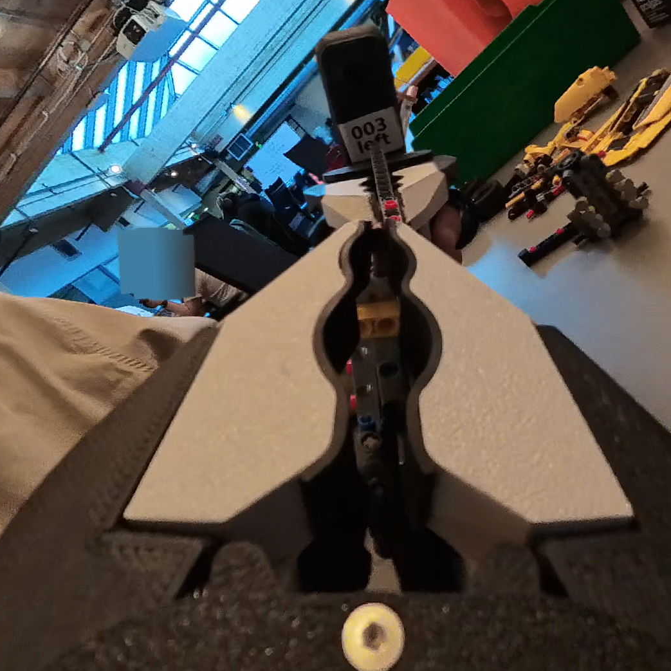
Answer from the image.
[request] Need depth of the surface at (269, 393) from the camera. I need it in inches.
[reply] 3.3
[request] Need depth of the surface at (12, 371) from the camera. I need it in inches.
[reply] 17.7
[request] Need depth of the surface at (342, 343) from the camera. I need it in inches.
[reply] 4.1
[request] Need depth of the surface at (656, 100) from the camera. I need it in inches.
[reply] 14.1
